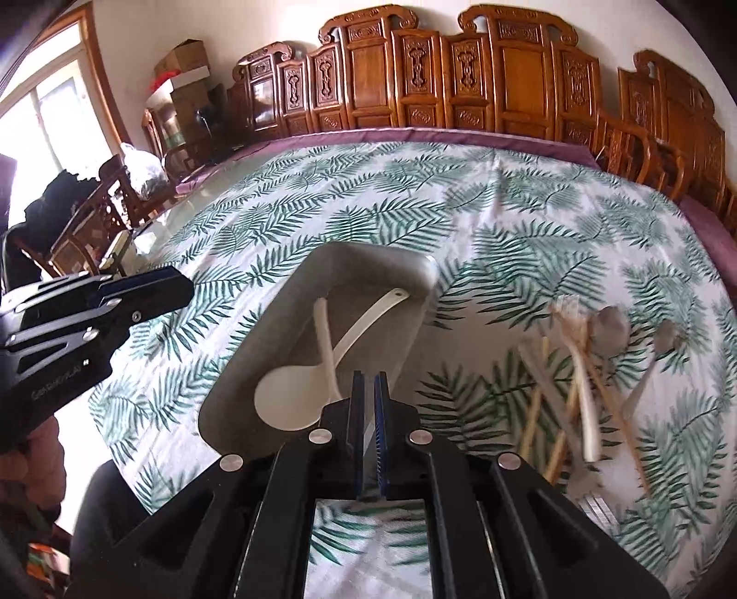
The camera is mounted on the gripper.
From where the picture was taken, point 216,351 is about 27.7 cm away.
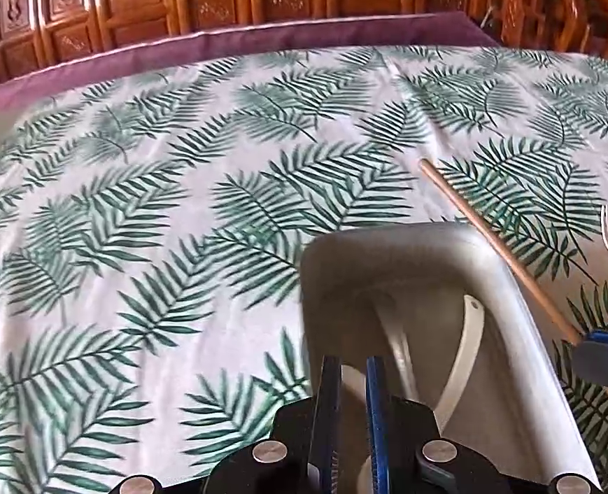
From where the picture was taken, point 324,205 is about 36.6 cm away.
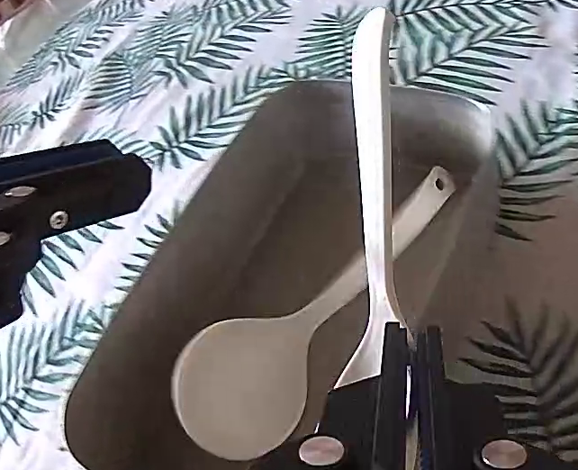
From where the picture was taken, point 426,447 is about 8.1 cm away.
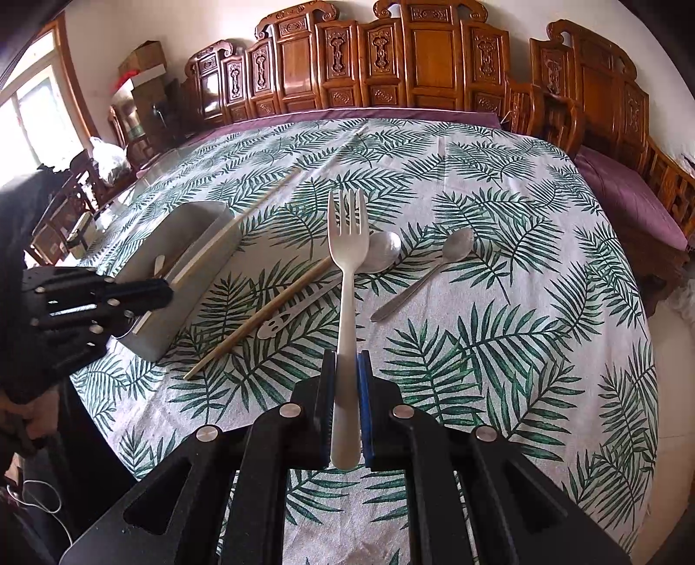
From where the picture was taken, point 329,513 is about 13.8 cm away.
